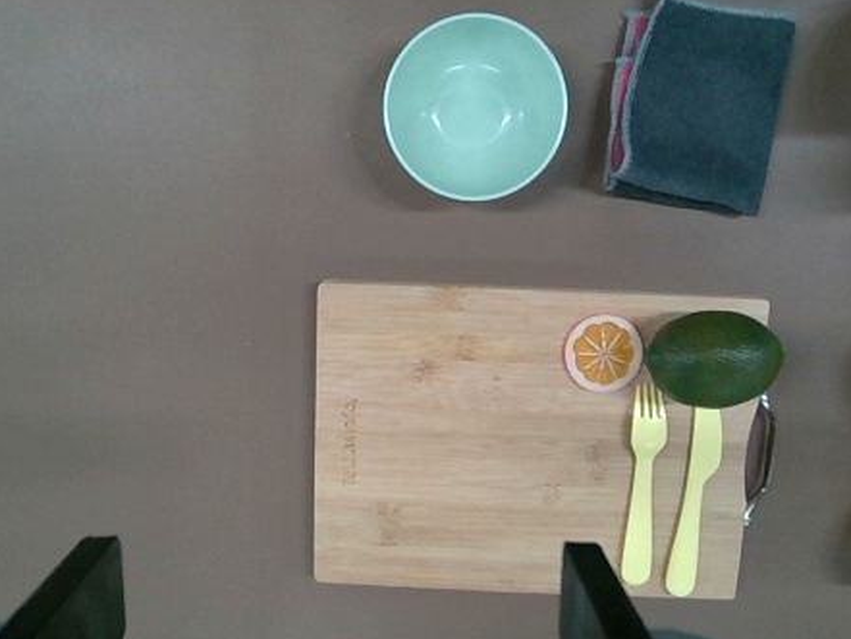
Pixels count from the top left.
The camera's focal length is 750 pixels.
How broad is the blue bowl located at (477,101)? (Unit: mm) 119 mm.
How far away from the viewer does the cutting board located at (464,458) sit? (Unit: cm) 56.2 cm.
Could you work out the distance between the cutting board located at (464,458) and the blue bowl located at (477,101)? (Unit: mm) 262 mm.
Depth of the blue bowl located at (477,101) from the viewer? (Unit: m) 0.519 m.
